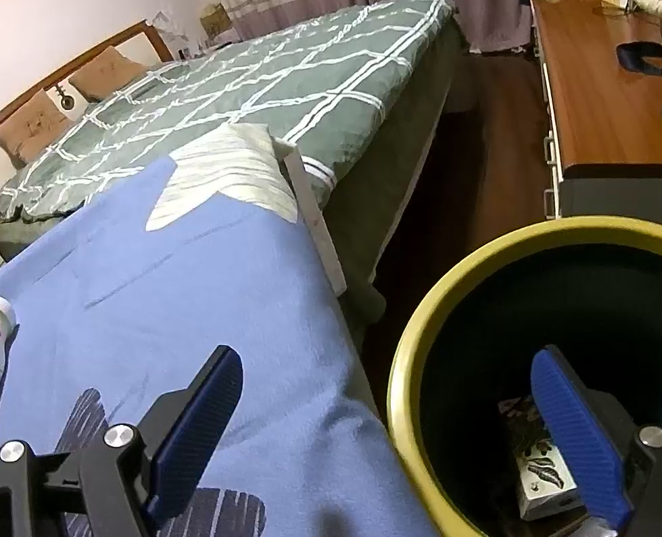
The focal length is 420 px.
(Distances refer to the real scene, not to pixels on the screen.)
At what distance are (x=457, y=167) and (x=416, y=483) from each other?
170.8 centimetres

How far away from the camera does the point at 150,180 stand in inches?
14.16

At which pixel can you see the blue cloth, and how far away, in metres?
(133, 288), 0.268 metres

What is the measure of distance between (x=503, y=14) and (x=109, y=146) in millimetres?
2343

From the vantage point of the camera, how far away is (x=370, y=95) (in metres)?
0.893

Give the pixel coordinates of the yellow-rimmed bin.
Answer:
(444, 308)

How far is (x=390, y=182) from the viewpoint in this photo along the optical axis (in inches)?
39.65

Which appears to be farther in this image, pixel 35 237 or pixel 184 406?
pixel 35 237

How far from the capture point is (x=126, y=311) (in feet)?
0.827

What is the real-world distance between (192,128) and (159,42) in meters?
2.047

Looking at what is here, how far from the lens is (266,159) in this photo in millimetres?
351

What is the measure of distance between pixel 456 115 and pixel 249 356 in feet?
7.061

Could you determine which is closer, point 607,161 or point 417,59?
point 607,161

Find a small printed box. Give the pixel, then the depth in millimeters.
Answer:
[539, 467], 250 millimeters

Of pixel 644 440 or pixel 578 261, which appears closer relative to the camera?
pixel 644 440

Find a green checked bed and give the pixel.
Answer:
(255, 78)

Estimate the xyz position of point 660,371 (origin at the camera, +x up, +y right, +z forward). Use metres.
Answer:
(-0.084, 0.242, 0.233)

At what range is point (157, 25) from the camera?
2552mm

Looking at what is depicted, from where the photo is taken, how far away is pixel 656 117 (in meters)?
0.467

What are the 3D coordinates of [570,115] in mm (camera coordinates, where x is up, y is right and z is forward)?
(242, 376, 549)

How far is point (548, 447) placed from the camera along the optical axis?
264mm

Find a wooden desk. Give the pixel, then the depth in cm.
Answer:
(606, 98), 54.9 cm
